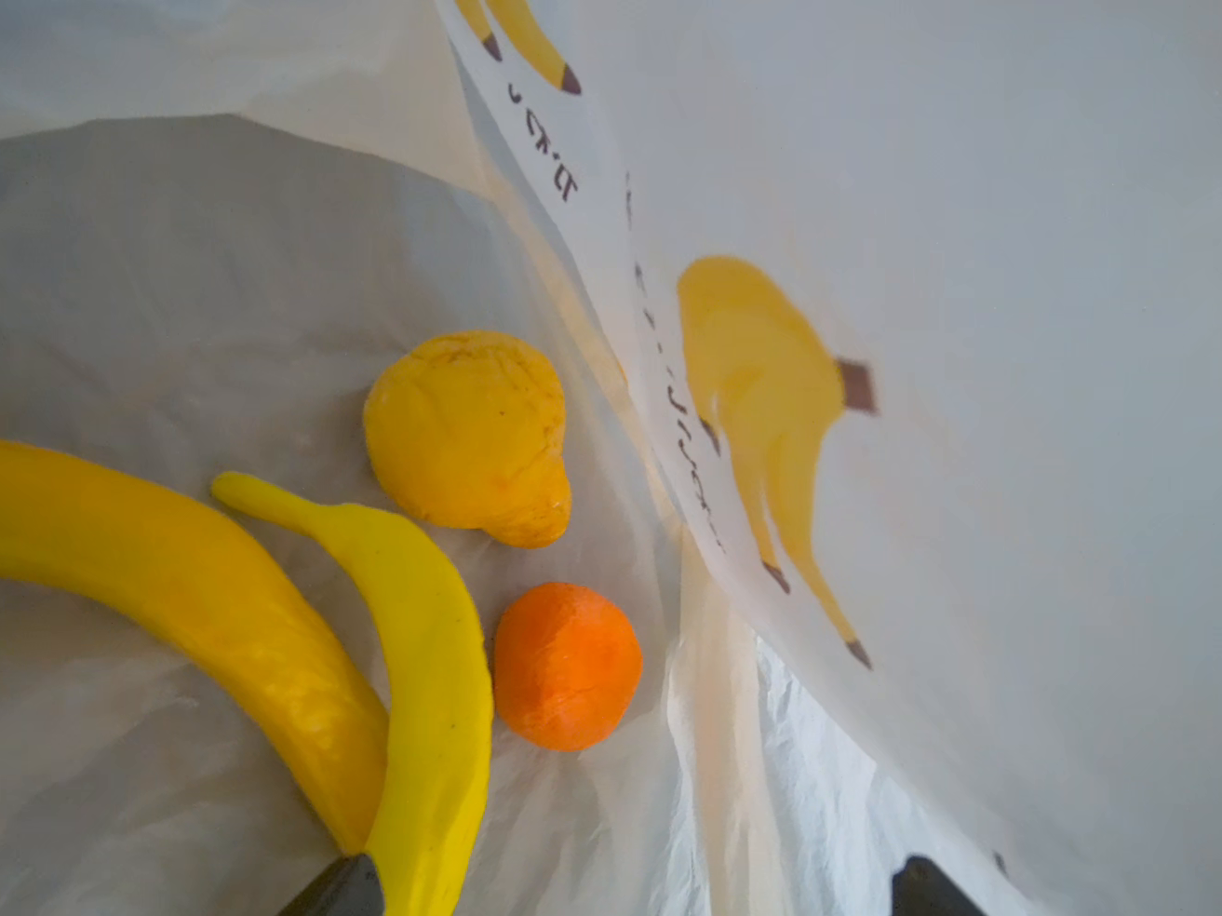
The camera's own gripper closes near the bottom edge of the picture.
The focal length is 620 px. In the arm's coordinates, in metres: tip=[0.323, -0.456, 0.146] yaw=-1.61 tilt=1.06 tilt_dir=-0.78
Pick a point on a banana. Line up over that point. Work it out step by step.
Banana: pixel (422, 607)
Where the gripper would land: (261, 814)
Gap right in the picture ≈ 0.015 m
Gap up in the picture ≈ 0.051 m
Picture right, in the arm's axes = (cos(yaw), sin(yaw)) = (cos(-1.61), sin(-1.61)) = (-0.039, -0.999)
Picture up, in the arm's axes = (-sin(yaw), cos(yaw)) = (0.999, -0.039)
Move = gap right · picture right + gap up · picture up = 0.015 · (-0.039, -0.999) + 0.051 · (0.999, -0.039) = (0.050, -0.017) m
New position = tip + move = (0.323, -0.456) + (0.050, -0.017) = (0.373, -0.473) m
Distance to move = √(0.050² + (-0.017)²) = 0.053 m
Lined up before moving (within 0.02 m)? 0.053 ≥ 0.02, so no
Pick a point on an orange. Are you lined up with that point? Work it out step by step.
Orange: pixel (564, 641)
Where the gripper would land: (261, 814)
Gap right in the picture ≈ 0.083 m
Gap up in the picture ≈ 0.047 m
Picture right, in the arm's axes = (cos(yaw), sin(yaw)) = (cos(-1.61), sin(-1.61)) = (-0.039, -0.999)
Picture up, in the arm's axes = (-sin(yaw), cos(yaw)) = (0.999, -0.039)
Move = gap right · picture right + gap up · picture up = 0.083 · (-0.039, -0.999) + 0.047 · (0.999, -0.039) = (0.044, -0.085) m
New position = tip + move = (0.323, -0.456) + (0.044, -0.085) = (0.367, -0.541) m
Distance to move = √(0.044² + (-0.085)²) = 0.096 m
Lined up (within 0.02 m)? 0.096 ≥ 0.02, so no
